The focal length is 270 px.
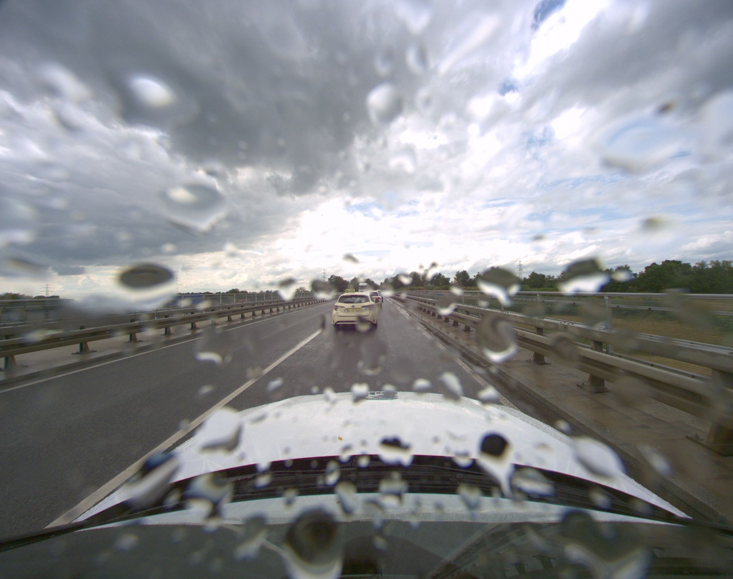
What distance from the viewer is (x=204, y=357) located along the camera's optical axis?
6356 millimetres

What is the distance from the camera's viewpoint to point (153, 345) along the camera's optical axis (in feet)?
25.6

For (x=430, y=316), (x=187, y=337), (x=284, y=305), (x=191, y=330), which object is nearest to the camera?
(x=187, y=337)

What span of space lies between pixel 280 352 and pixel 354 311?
379 centimetres

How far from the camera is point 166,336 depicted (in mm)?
9101

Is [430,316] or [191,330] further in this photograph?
[430,316]

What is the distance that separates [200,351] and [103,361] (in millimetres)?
1901

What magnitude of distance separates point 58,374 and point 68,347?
2883 millimetres

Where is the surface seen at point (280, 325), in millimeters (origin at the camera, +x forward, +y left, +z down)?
(12149, 4055, 1653)

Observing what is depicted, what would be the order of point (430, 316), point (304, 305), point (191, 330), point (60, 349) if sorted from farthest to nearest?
point (304, 305), point (430, 316), point (191, 330), point (60, 349)

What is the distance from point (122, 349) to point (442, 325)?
9827 mm

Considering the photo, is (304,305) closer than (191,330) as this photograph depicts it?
No

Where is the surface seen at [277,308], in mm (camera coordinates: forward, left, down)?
(22644, 7781, 1719)

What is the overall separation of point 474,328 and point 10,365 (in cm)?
1121

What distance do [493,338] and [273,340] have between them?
646 cm

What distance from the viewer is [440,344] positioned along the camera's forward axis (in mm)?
7329

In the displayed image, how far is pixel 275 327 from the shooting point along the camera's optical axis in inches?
452

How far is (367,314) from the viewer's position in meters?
10.1

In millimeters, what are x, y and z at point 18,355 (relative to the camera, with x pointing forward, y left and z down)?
(5412, 6975, 1325)

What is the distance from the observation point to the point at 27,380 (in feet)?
16.2

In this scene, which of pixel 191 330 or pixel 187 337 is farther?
pixel 191 330

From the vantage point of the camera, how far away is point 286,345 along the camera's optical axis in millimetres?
7728

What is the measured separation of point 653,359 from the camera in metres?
30.3
